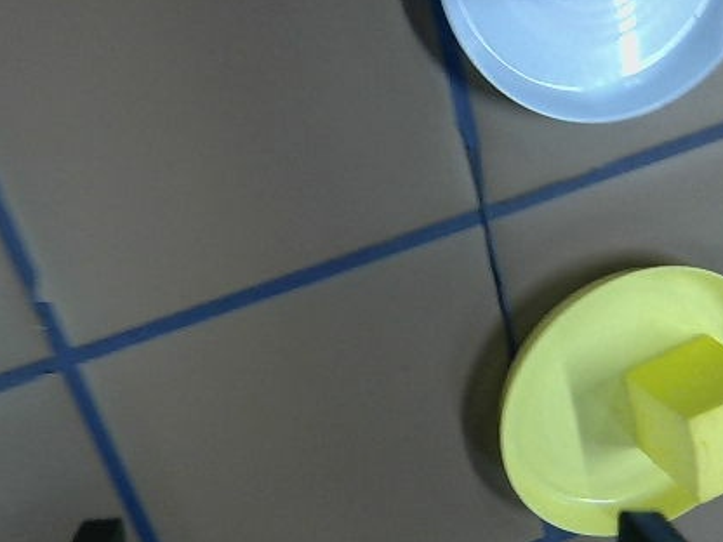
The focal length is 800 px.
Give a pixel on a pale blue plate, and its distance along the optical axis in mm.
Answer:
[614, 66], 431 mm

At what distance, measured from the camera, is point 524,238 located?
0.46 meters

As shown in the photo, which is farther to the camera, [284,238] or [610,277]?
[610,277]

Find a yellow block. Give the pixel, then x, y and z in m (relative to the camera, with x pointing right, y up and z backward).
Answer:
(709,412), at (0.184, -0.075, -0.442)

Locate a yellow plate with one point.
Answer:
[572, 429]

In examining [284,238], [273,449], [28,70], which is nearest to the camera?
[28,70]

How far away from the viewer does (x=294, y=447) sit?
0.47 m

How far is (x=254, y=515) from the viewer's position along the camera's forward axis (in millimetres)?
482

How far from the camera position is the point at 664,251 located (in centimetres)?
48.4

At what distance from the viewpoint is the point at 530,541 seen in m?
0.54

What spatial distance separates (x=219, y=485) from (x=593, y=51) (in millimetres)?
318

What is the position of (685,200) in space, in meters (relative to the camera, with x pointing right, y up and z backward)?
(0.186, 0.041, -0.475)

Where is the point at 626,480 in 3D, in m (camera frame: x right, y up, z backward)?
(0.170, -0.134, -0.534)

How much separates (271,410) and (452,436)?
0.11m

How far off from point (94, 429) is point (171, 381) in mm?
50

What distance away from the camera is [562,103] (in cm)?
42.6

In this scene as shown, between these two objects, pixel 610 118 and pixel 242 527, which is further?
pixel 242 527

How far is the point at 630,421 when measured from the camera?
0.52 metres

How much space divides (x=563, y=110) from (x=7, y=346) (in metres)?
0.32

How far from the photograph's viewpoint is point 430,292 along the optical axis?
1.496 ft
